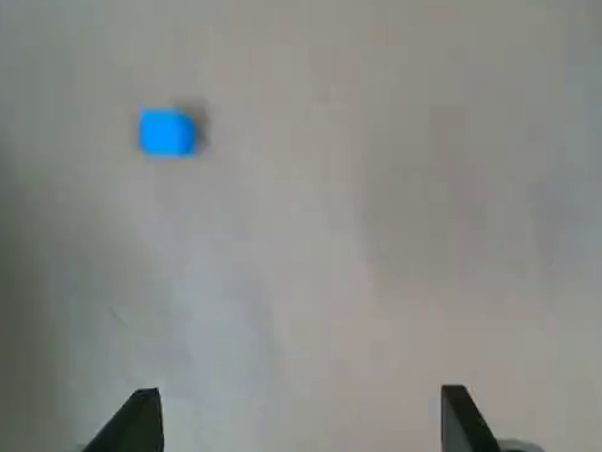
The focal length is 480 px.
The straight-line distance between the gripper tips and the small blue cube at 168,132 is 15.0 centimeters.
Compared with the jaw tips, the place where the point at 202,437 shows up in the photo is lower.
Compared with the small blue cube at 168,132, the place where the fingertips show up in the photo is lower.
